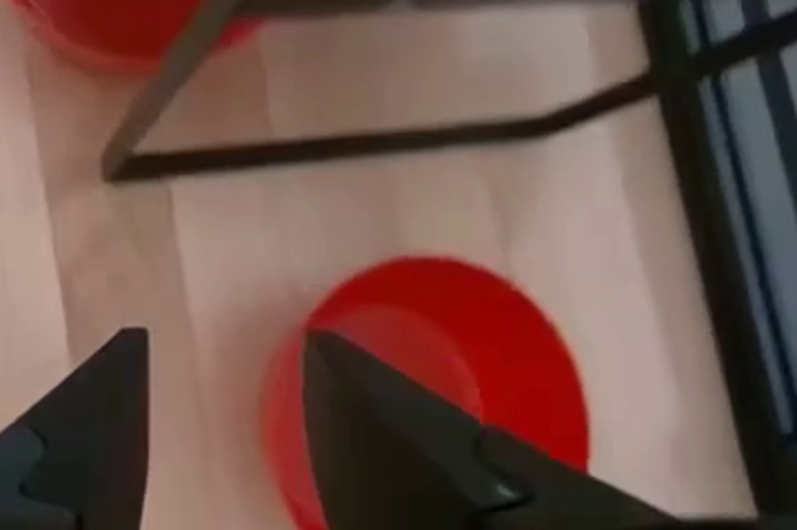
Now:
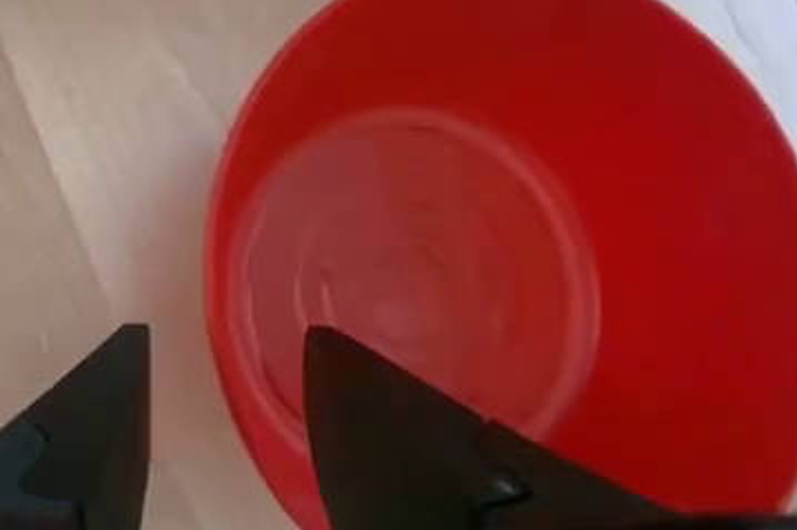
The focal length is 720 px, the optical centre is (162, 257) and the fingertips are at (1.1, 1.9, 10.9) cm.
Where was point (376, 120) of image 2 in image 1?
[382, 310]
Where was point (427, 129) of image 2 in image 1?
[405, 329]
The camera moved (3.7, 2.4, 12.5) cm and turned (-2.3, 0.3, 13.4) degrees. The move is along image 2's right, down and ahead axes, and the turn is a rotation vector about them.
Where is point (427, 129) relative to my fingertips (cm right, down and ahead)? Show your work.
Match in image 1: (405, 329)
Lens distortion: small
With the camera's turn undone = (405, 329) rotated by (2.3, -0.3, -13.4) degrees = (407, 243)
Disparity in y = 243 - 129 = 114 px
Pixels from centre = 243 - 257 = -14 px
Depth = (focal length * move down - pixels from centre * move ahead) / disparity = (720 * 2.4 - (-14) * 12.5) / 114 = (1728 - (-175)) / 114 = 1903 / 114 = 16.7 cm
Right of the camera = (x - centre x) * depth / focal length = (427 - 162) * 16.7 / 720 = 6.1 cm
Down from the camera = (y - centre y) * depth / focal length = (129 - 257) * 16.7 / 720 = -3.0 cm
From the fingertips = (right, down, depth) - fingertips = (6.1, -3.0, 16.7) - (1.1, 1.9, 10.9) = (5.0, -4.9, 5.8) cm
Between the fingers? no
